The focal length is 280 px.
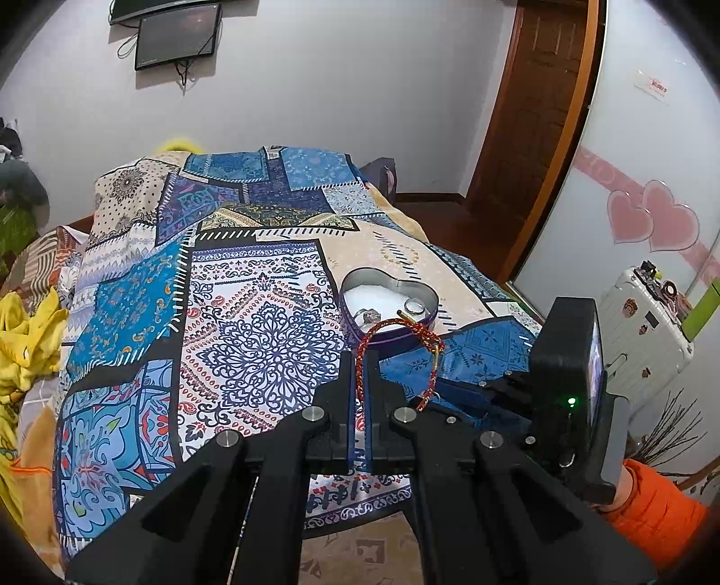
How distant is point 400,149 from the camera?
166.1 centimetres

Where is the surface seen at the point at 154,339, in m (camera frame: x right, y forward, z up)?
(-0.190, 0.200, -0.045)

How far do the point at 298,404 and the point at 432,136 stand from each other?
1.97m

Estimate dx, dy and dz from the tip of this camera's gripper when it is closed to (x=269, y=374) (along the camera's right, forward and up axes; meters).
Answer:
(-0.076, 0.087, -0.036)

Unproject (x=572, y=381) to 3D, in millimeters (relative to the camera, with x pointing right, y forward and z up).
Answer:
(89, 86, -38)

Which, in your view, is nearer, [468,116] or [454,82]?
[454,82]

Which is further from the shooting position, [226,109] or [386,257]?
[226,109]

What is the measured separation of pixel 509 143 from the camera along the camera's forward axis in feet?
5.16

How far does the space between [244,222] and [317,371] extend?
243 millimetres

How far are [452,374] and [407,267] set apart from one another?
6.43 inches

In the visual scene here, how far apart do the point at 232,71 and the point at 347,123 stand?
72.6cm

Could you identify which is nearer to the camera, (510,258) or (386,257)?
(386,257)

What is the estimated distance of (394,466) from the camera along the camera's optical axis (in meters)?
0.06

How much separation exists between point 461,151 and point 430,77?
696mm

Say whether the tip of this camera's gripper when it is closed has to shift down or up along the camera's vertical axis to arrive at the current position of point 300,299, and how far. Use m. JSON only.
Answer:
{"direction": "up", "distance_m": 0.024}

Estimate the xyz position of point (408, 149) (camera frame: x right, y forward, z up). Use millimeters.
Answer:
(324, 1684, 954)

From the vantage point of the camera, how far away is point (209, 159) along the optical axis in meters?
0.67

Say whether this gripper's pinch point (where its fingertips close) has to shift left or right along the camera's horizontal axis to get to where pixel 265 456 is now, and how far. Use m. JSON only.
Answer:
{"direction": "left", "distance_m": 0.024}

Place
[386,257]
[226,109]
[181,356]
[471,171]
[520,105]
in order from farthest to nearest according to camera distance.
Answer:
[471,171], [520,105], [226,109], [386,257], [181,356]

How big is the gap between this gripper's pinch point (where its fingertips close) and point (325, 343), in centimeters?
13.1

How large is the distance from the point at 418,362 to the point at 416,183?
1.92 meters

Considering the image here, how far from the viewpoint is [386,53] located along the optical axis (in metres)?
1.13

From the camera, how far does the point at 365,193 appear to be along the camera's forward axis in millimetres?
724

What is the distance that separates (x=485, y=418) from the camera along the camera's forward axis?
0.20m

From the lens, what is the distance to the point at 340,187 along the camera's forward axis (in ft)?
2.36

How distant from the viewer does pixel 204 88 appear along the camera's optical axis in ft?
2.95

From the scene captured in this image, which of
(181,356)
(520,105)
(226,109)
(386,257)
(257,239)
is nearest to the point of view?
(181,356)
